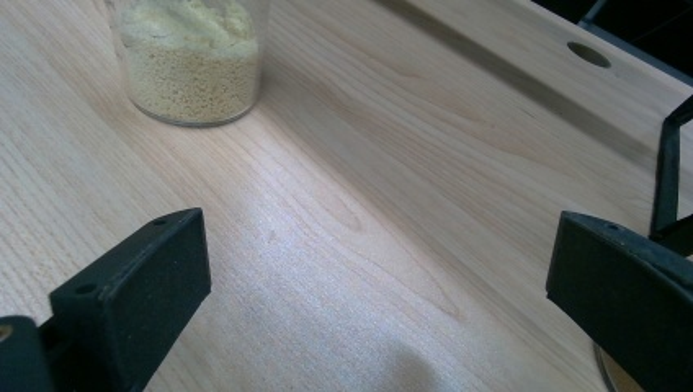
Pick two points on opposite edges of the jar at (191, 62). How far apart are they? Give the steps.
Physical size ≈ 5.4 cm
Opposite edges: (120, 62), (260, 62)
Size in the image = 260 - 120 = 140 px
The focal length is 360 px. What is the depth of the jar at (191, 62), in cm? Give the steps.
Depth = focal length * physical size / size in the image = 360 * 5.4 / 140 = 13.9 cm
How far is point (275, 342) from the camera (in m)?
0.106
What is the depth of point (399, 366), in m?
0.111
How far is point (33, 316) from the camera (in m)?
0.093
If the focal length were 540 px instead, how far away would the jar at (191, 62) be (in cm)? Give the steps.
Depth = focal length * physical size / size in the image = 540 * 5.4 / 140 = 20.8 cm
